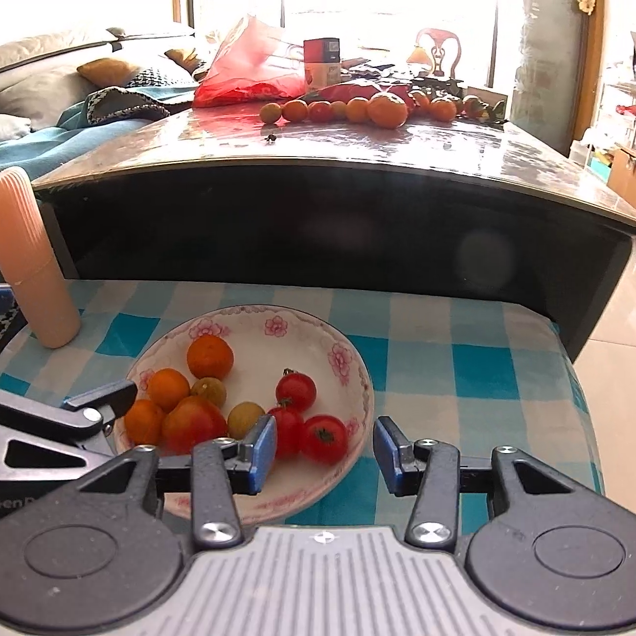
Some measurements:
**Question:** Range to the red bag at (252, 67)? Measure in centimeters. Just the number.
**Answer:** 55.3

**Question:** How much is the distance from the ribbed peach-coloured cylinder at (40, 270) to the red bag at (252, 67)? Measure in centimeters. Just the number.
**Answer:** 56.5

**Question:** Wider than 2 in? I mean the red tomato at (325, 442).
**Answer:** no

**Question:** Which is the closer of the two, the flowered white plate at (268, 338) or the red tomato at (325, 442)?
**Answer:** red tomato

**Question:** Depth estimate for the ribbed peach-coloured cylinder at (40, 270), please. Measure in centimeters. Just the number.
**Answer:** 25.9

